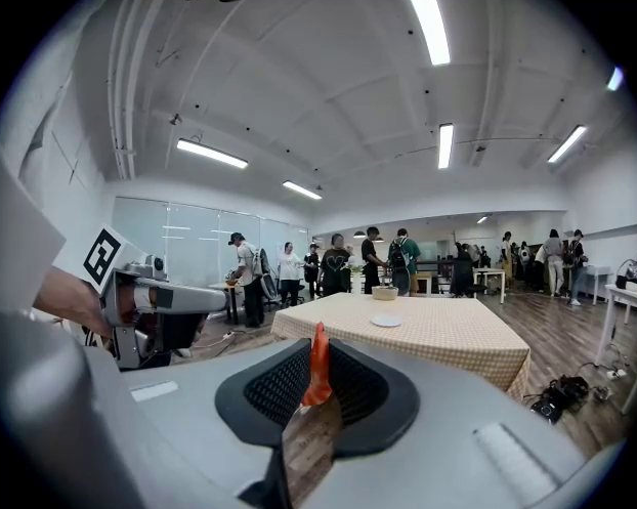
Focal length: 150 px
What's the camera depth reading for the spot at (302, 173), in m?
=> Depth: 4.02 m.
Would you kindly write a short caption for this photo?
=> Gripper's view of a busy indoor workspace
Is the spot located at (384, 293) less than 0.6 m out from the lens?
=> No.
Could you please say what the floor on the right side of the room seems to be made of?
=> Wood or wood-look planks
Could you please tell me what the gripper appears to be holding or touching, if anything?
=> A slender reddish-orange object
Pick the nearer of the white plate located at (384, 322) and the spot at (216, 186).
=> Should be the white plate located at (384, 322).
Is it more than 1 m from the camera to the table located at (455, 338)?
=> No.
